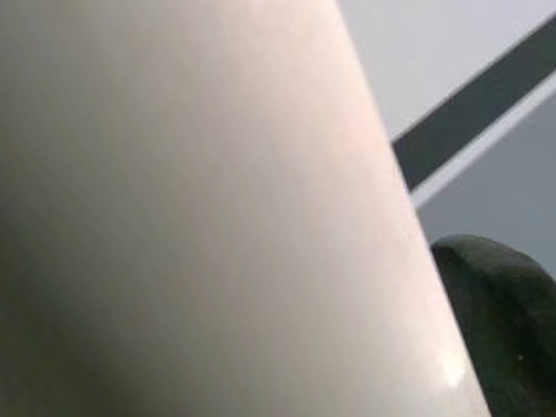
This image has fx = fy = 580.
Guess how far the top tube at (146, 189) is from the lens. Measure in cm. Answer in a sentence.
I'd say 5 cm.

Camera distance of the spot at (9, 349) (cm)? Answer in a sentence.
I'd estimate 5 cm.

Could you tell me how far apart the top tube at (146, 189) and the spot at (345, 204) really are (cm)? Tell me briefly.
About 2 cm.

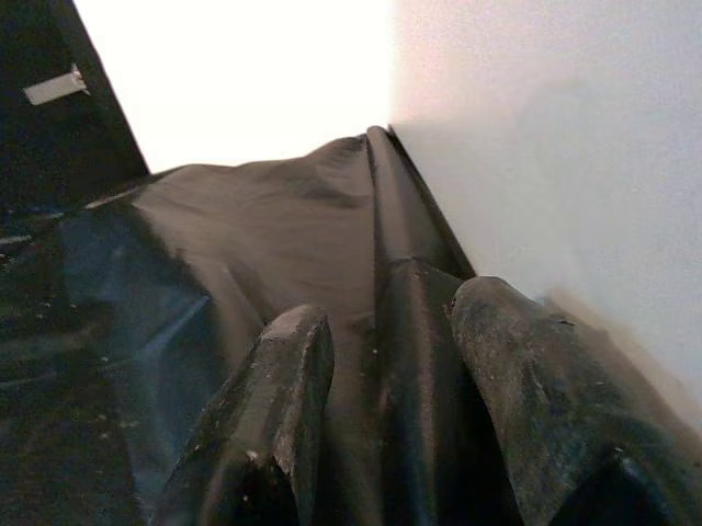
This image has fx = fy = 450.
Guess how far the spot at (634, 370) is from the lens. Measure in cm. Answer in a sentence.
I'd say 9 cm.

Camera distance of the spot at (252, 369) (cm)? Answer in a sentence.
I'd estimate 7 cm.

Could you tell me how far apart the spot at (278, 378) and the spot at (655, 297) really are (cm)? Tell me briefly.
About 7 cm.

